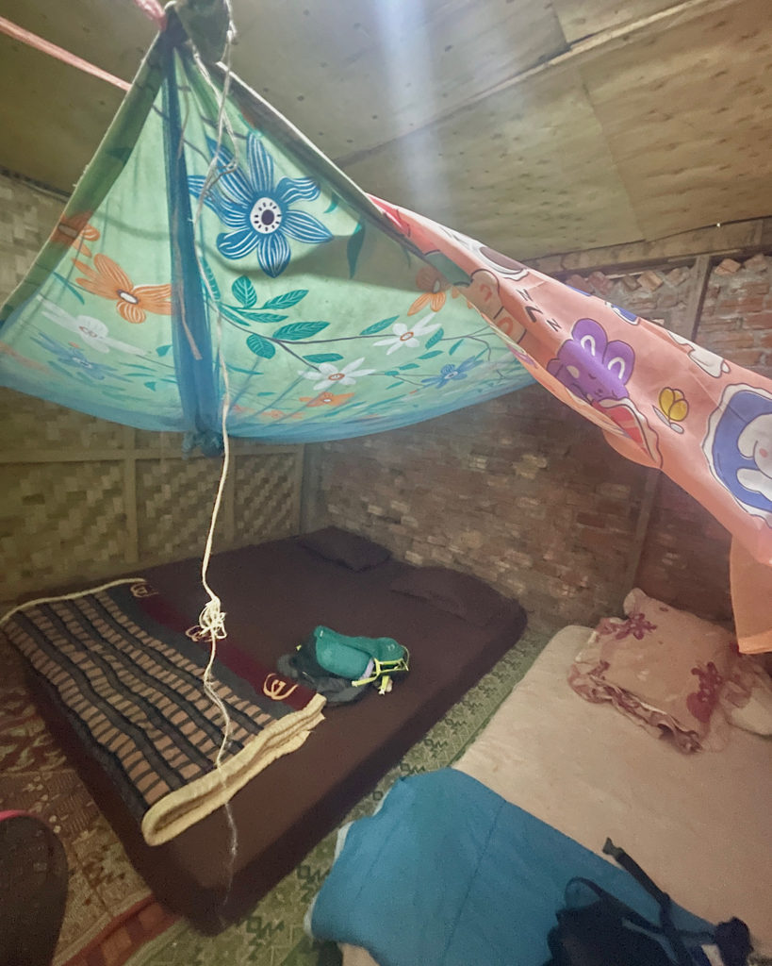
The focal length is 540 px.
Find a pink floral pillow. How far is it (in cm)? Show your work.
Pixel: (657, 668)
Edge pixels: (587, 642), (719, 692)
Size in pixels = √((719 − 587)² + (692 − 642)²) = 141 px
Physical size ≈ 43.7 cm
Distance = focal length × physical size / size in pixels = 540 × 43.7 / 141 = 167.4 cm
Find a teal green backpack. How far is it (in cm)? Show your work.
Pixel: (346, 664)
Edge pixels: (279, 664), (408, 664)
Size in pixels = 408 − 279 = 129 px
Physical size ≈ 40.7 cm
Distance = focal length × physical size / size in pixels = 540 × 40.7 / 129 = 170.4 cm
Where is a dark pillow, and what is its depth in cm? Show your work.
Pixel: (452, 593)
Edge pixels: (397, 576), (503, 608)
Size in pixels = √((503 − 397)² + (608 − 576)²) = 111 px
Physical size ≈ 46.4 cm
Distance = focal length × physical size / size in pixels = 540 × 46.4 / 111 = 225.7 cm
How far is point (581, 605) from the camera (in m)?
2.125
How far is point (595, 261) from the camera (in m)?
1.932
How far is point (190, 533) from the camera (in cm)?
255.6
